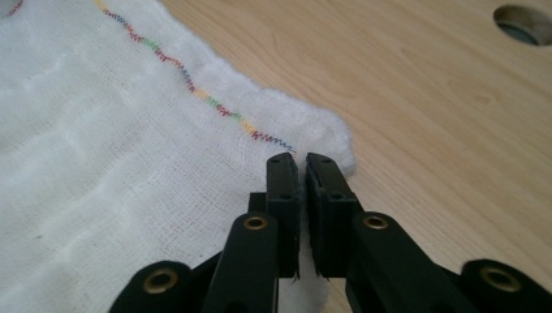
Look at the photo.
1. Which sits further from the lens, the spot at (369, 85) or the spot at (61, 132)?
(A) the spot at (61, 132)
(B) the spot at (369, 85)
(B) the spot at (369, 85)
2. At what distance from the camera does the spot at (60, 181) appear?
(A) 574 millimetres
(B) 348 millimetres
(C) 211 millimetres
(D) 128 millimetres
(D) 128 millimetres
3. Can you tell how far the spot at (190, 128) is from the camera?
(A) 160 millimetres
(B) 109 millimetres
(A) 160 millimetres
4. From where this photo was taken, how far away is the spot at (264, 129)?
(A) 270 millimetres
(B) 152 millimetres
(B) 152 millimetres
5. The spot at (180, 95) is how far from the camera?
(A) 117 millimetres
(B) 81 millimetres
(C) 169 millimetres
(C) 169 millimetres
